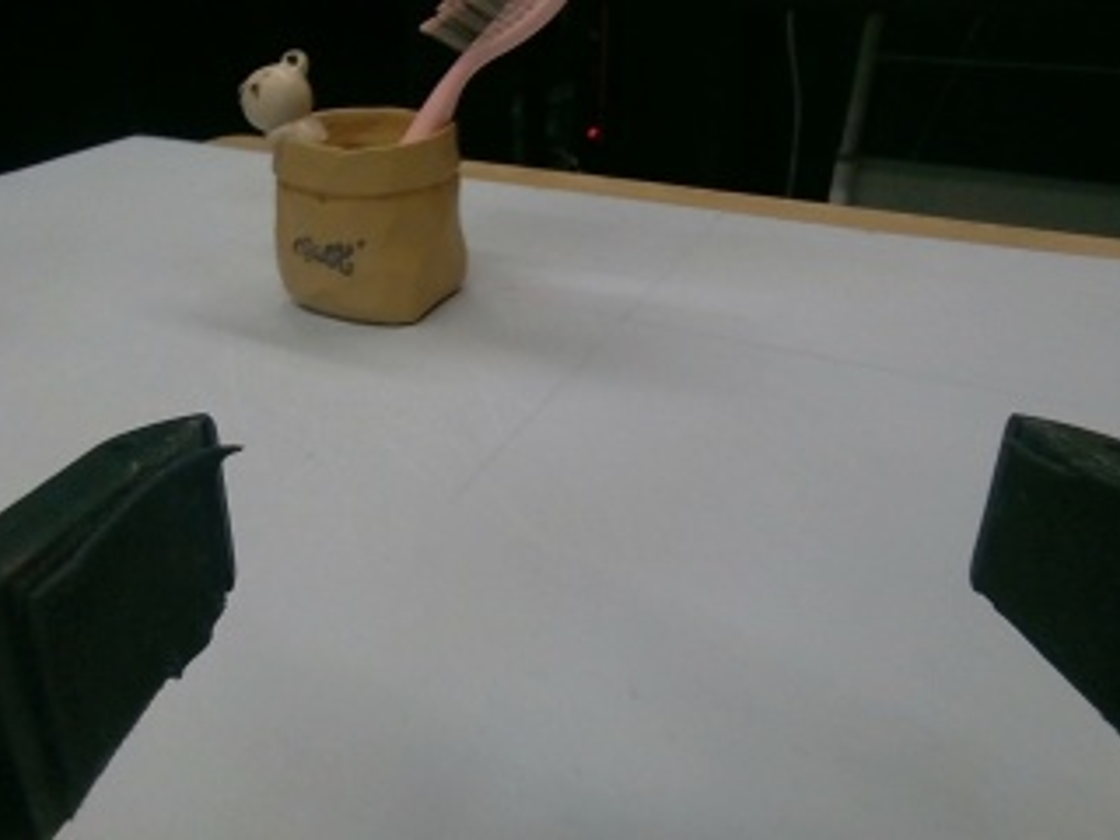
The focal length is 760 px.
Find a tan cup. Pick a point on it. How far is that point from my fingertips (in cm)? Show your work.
Where the fingertips would meet: pixel (597, 464), depth ≈ 11.2 cm
Tan cup: pixel (372, 246), depth ≈ 30.9 cm
Forward = object depth - fingertip depth = 30.9 - 11.2 = 19.7 cm
Right of the fingertips ≈ -7.6 cm
Down from the fingertips ≈ -7.7 cm
Total distance = √(forward² + right² + down²) = √(19.7² + (-7.6)² + (-7.7)²) = 22.5 cm
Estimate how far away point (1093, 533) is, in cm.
7.4
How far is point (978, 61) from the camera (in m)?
1.390
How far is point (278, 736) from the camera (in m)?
0.167
